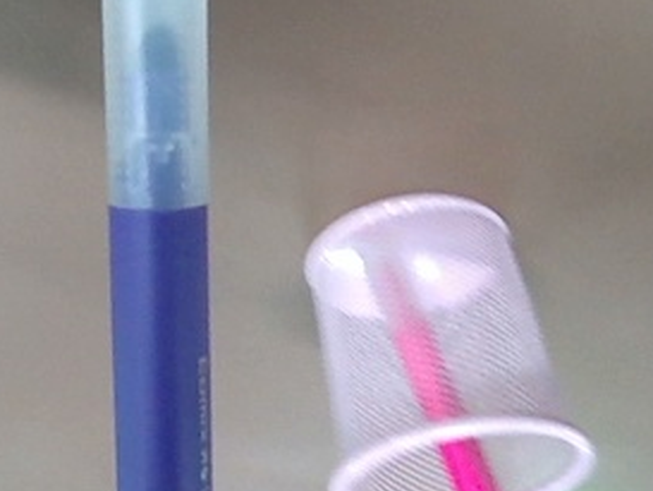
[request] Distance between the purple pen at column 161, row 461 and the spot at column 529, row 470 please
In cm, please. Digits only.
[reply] 22
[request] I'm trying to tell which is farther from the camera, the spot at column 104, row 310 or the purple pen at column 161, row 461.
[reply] spot at column 104, row 310
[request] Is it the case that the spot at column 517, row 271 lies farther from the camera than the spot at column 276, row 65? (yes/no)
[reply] Yes.
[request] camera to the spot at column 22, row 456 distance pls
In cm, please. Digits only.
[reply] 48
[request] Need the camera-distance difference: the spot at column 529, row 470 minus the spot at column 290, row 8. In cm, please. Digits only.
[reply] 7
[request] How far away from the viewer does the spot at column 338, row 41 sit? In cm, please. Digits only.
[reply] 28
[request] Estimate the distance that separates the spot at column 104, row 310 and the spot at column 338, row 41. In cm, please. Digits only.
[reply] 16
